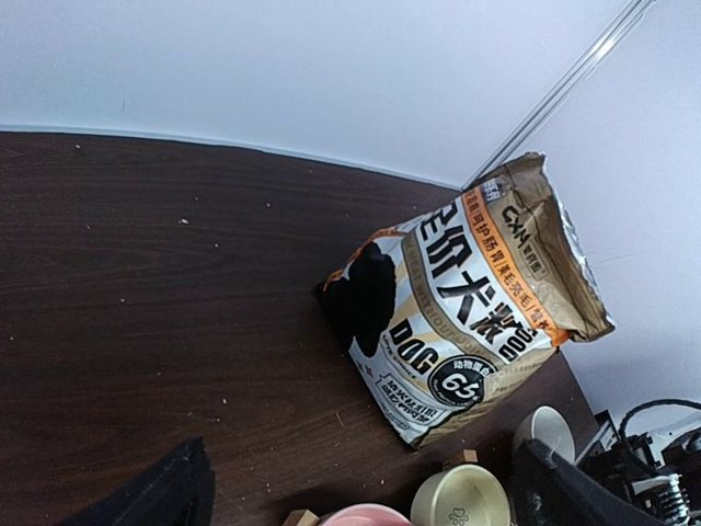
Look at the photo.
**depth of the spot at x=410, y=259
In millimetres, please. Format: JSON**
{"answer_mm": 331}

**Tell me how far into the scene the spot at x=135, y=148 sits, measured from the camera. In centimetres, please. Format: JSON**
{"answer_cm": 46.0}

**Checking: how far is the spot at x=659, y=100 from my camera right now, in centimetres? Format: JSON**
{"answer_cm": 58.3}

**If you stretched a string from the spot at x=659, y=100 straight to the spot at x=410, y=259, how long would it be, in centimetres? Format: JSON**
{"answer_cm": 78.7}

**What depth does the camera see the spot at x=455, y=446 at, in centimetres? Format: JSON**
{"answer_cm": 45.0}

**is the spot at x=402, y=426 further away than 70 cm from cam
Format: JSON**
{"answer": false}

